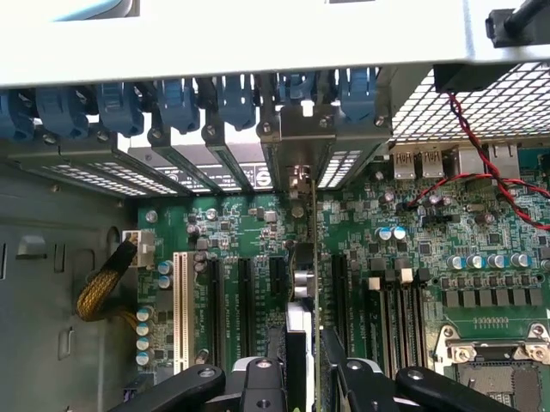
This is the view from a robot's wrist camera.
- The spot at 509,288 closer than 30 cm to the lens?
- yes
- Verify: the spot at 42,395 has smaller depth from the camera than the spot at 330,185.
- yes
- Could you check if the spot at 399,281 is closer to the camera than 14 cm?
- no
- depth from camera for the spot at 380,299
In centimetres, please.
- The camera is 21.1 cm from the spot at 380,299.
- For this image, determine the depth of the spot at 514,365. In centimetres, please.
- The depth is 20.9 cm.
